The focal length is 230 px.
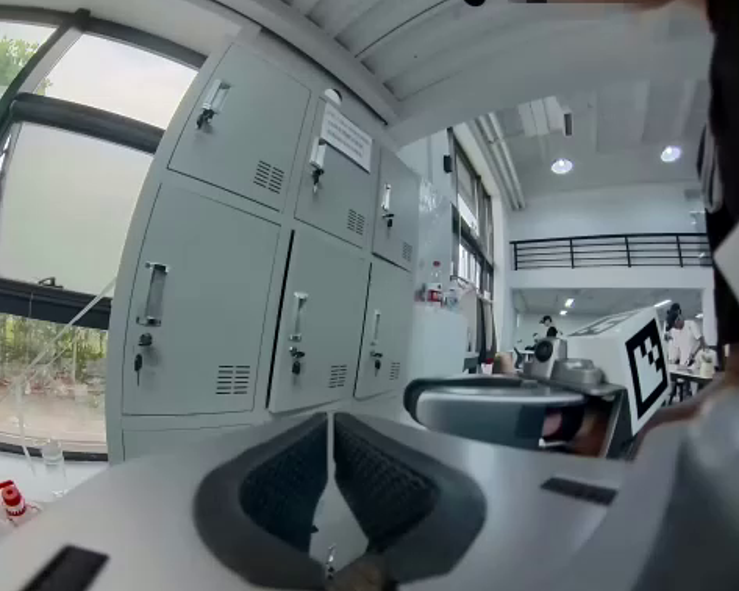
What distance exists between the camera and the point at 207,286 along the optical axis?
1.210 ft

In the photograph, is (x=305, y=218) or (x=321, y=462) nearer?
(x=321, y=462)

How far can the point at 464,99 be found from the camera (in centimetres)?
125.2

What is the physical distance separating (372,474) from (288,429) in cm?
3.8

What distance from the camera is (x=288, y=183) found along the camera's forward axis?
0.50 m

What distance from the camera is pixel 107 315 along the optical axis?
1.905ft

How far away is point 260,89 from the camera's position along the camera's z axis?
0.43 metres

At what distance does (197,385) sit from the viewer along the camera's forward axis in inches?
13.81

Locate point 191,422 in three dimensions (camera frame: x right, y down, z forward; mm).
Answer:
(-328, 247, 335)

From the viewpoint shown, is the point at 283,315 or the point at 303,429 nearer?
the point at 303,429

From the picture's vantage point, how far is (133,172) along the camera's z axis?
2.214ft

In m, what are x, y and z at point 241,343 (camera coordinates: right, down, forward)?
(-0.254, 0.098, 0.422)

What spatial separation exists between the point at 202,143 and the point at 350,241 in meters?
0.44

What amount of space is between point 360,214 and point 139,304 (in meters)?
0.60

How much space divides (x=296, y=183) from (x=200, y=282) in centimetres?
32.5

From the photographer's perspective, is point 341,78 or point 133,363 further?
point 341,78

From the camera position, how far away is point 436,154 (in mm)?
2298

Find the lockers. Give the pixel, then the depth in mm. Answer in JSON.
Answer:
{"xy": [200, 318], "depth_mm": 359}
